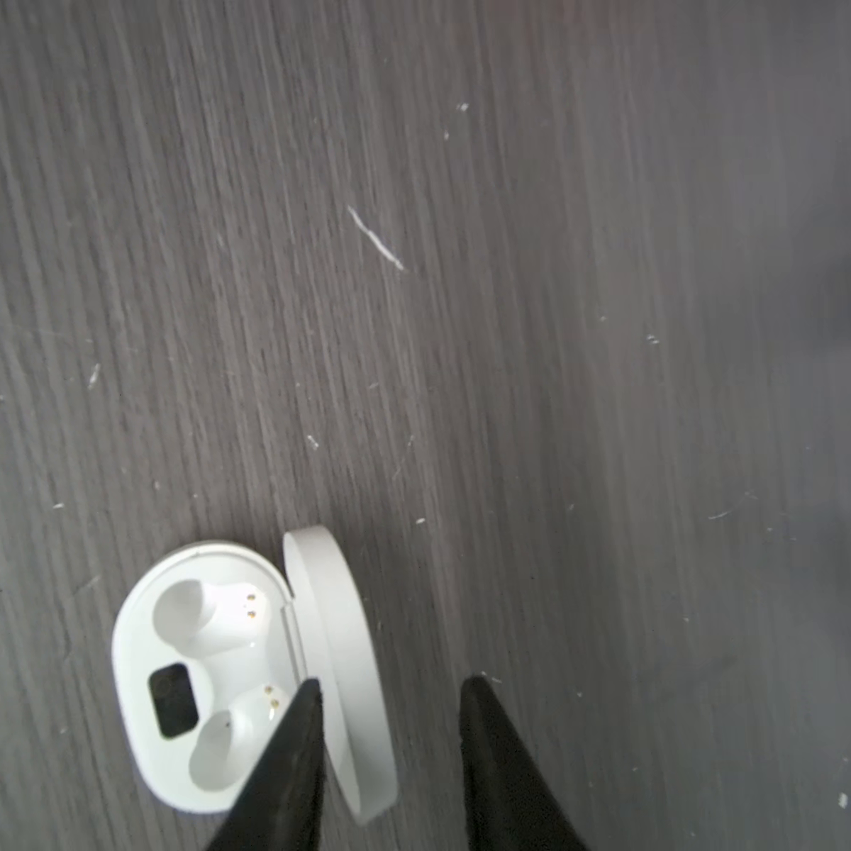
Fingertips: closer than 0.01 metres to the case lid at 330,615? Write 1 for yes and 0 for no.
0
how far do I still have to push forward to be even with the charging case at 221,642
17 millimetres.
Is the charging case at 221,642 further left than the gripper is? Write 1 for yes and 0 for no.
1
